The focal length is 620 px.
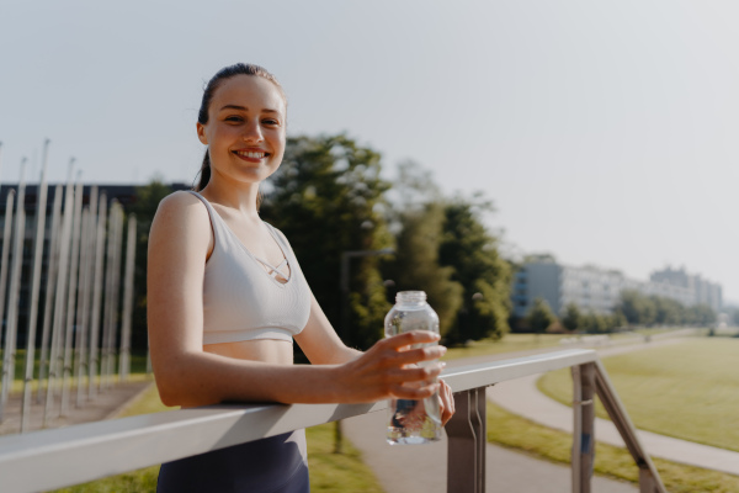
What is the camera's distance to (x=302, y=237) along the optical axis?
3091 cm

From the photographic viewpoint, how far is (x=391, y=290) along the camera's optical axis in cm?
3600

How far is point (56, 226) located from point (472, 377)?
11978 millimetres

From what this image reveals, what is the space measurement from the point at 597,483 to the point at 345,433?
1.54 metres

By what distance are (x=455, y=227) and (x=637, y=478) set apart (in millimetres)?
40837

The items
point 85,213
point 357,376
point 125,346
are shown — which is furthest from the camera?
point 125,346

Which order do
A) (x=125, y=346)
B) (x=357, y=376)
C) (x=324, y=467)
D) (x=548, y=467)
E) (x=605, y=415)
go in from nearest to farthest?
(x=357, y=376) < (x=605, y=415) < (x=548, y=467) < (x=324, y=467) < (x=125, y=346)

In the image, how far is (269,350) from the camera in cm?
124

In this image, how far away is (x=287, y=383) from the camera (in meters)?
0.87

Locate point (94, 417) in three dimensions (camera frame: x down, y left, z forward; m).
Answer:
(3.42, 5.51, 12.44)

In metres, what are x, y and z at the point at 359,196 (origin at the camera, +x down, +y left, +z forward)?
(-2.58, 0.54, 32.06)

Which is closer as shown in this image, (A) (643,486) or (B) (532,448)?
(A) (643,486)

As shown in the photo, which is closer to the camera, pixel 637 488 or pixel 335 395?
pixel 335 395

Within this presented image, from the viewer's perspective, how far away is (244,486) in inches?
44.3

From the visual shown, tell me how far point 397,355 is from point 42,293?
49507 millimetres

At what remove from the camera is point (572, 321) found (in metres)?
75.1

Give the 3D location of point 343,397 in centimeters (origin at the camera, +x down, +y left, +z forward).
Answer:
(21, 4, 88)

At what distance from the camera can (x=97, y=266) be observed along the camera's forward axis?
46.7 ft

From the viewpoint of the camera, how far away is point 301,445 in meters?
1.31

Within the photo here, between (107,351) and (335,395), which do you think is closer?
(335,395)

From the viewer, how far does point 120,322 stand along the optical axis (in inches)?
1690

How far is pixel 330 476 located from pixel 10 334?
6.32 meters

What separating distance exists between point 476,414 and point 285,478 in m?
0.62
